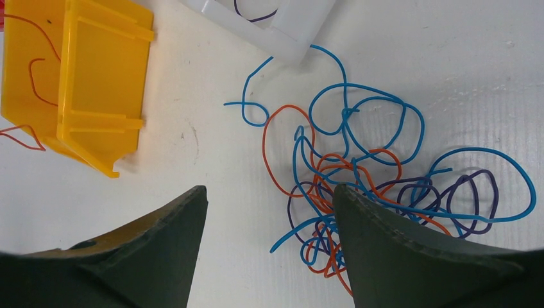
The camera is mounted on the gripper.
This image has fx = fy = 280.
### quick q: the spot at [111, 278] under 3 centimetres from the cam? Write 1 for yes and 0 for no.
0

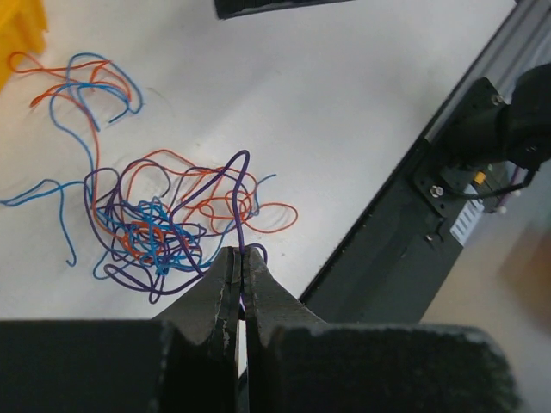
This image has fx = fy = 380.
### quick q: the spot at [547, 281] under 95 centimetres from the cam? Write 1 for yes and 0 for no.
1

